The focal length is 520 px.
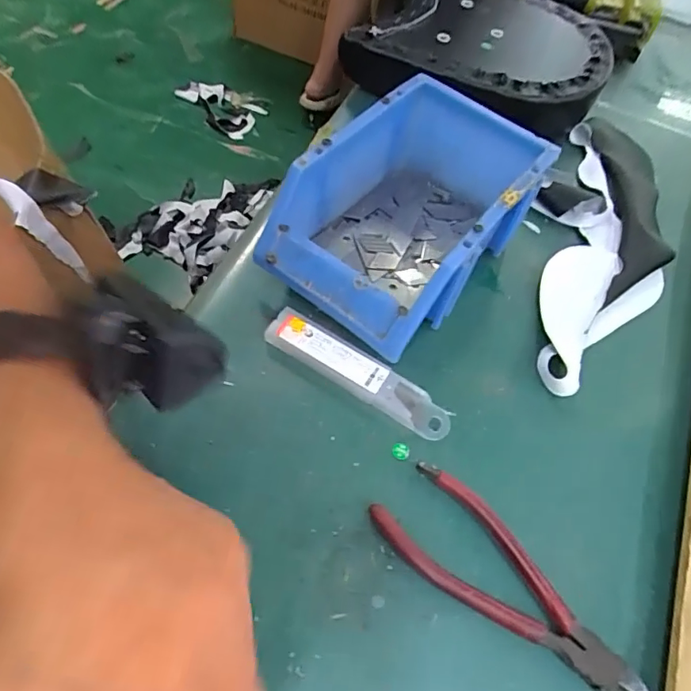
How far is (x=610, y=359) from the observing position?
1.150 ft

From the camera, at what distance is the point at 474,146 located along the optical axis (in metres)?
0.380

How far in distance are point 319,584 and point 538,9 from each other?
1.751ft

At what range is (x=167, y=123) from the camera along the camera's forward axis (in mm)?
1473

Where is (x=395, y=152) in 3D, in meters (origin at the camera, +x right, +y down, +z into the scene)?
(0.038, -0.148, 0.394)

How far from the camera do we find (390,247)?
378mm

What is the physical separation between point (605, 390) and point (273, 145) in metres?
1.300

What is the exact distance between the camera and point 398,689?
24.6 cm

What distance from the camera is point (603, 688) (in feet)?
0.814

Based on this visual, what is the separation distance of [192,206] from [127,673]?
4.284 ft

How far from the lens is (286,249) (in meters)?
0.329

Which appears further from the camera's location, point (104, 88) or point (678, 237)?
point (104, 88)

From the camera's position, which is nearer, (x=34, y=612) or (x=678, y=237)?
(x=34, y=612)

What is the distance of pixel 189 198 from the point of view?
1347mm

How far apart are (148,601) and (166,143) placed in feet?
5.011

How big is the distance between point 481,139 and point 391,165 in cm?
6.9

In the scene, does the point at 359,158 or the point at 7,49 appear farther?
the point at 7,49

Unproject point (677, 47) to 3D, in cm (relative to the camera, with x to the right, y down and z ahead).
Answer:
(35.9, -32.1, 55.6)

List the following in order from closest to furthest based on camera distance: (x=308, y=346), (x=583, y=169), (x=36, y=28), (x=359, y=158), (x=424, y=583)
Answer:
(x=424, y=583) → (x=308, y=346) → (x=359, y=158) → (x=583, y=169) → (x=36, y=28)

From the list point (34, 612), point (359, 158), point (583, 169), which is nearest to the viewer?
point (34, 612)

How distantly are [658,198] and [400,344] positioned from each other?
297mm

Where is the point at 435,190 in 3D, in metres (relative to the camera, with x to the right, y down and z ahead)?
(0.073, -0.126, 0.420)

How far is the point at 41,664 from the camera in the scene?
0.403ft
